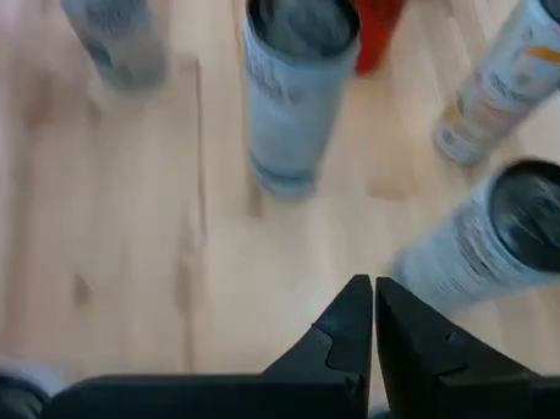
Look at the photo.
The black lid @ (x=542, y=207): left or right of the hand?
Right, no doubt.
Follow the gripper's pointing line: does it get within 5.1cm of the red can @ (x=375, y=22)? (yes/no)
no
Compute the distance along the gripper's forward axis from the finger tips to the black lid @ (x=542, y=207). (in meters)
About 0.071m along the axis.
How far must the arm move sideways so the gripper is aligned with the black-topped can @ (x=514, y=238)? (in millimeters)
65mm to the right to line up with the black-topped can @ (x=514, y=238).
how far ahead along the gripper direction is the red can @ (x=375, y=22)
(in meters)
About 0.259m along the axis.
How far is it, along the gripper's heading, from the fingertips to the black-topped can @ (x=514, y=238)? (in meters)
It's 0.059m.
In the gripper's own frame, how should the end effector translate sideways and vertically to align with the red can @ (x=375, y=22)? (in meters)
To line the gripper up with the red can @ (x=375, y=22) in its own frame, it should move 0.020m to the right and 0.100m up.
